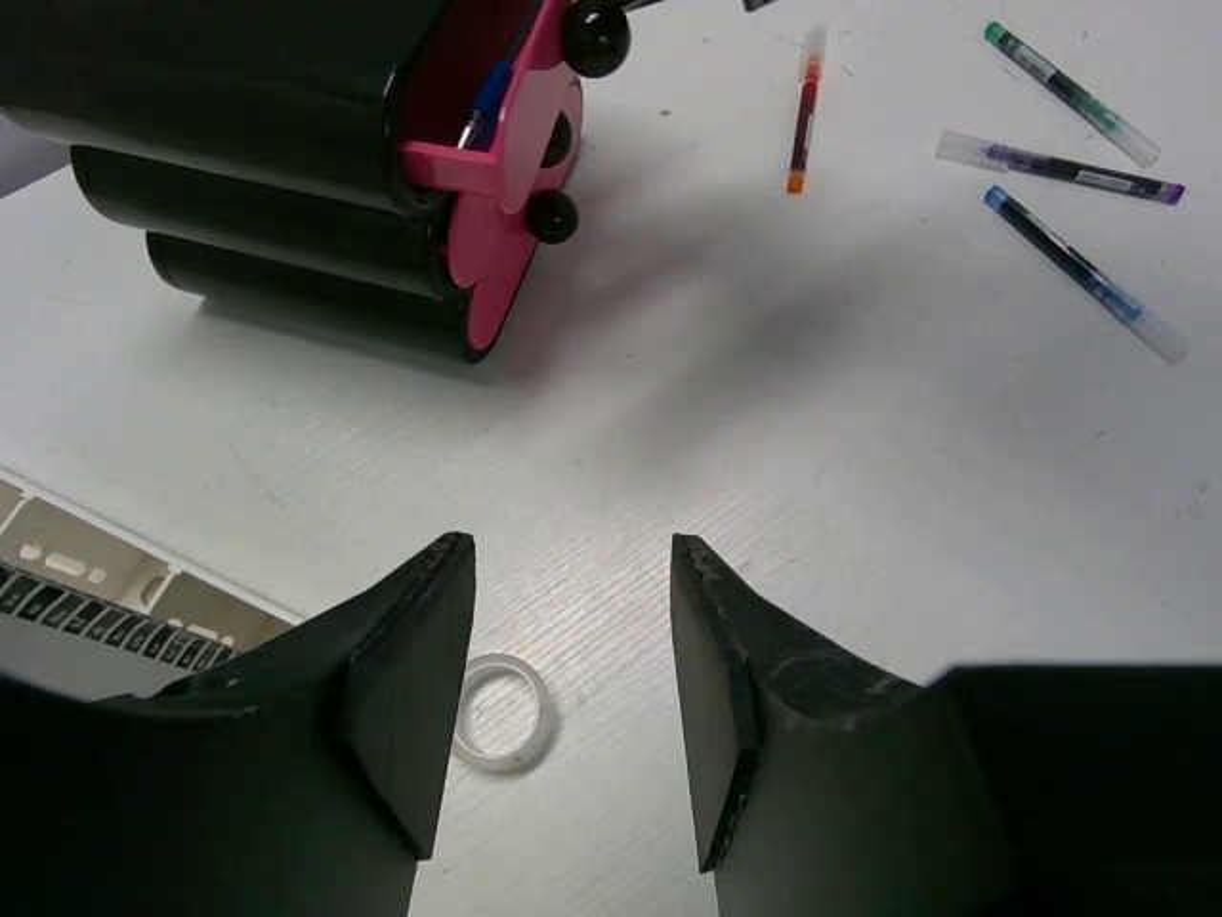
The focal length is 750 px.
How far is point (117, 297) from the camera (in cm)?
46.4
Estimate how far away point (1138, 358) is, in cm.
40.6
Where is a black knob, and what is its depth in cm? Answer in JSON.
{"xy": [596, 37], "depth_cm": 30.2}
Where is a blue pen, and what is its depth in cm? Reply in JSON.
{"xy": [1131, 314], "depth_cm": 41.5}
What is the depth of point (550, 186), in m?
0.431
